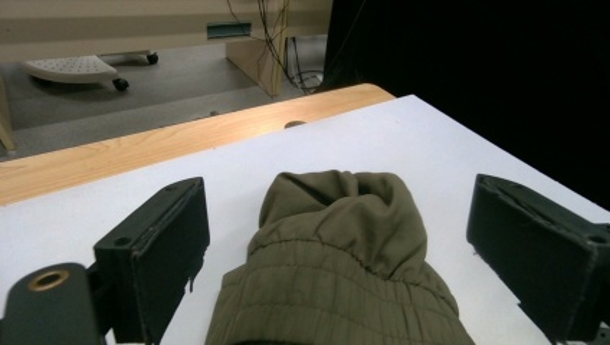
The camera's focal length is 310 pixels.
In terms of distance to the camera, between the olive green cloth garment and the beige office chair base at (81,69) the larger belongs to the beige office chair base.
